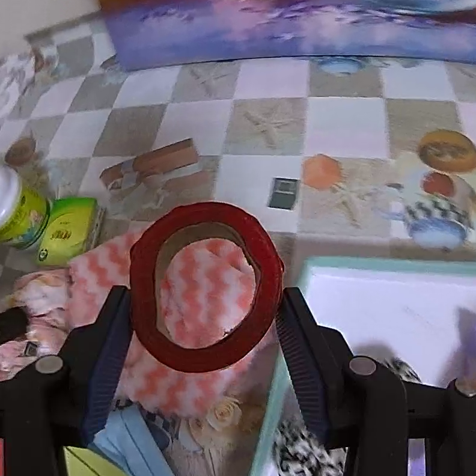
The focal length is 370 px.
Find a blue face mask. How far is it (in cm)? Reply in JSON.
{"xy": [125, 440], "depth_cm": 19.8}
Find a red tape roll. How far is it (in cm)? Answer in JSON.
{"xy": [192, 223], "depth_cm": 12.8}
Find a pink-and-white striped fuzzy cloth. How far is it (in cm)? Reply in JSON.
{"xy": [205, 295], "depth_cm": 21.1}
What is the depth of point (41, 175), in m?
0.37
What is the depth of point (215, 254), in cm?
23.8
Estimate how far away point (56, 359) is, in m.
0.08
